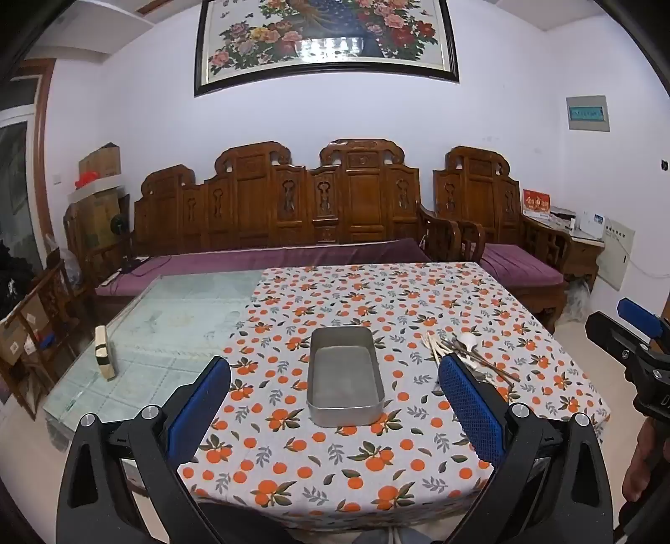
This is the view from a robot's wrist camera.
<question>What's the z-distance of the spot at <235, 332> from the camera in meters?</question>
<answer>0.61</answer>
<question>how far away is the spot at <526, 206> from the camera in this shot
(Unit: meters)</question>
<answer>1.44</answer>
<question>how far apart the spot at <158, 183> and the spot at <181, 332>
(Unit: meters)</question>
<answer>1.53</answer>
